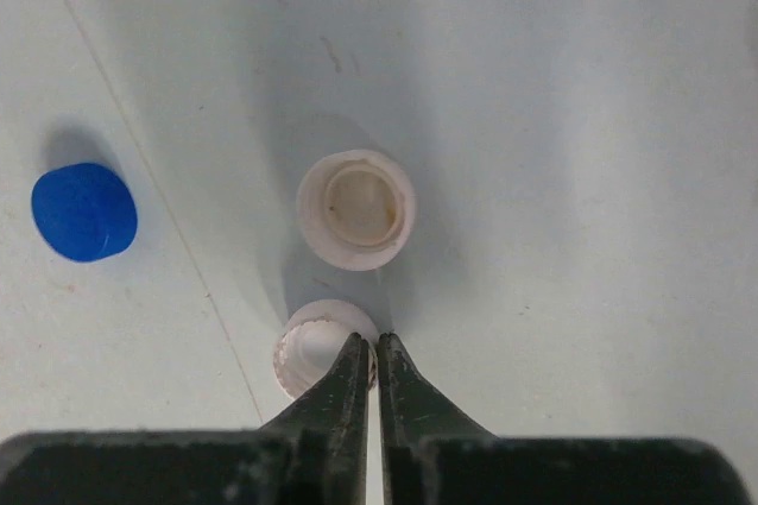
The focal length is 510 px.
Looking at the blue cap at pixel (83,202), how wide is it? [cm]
3.1 centimeters
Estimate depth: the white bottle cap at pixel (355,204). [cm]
13.8 centimeters
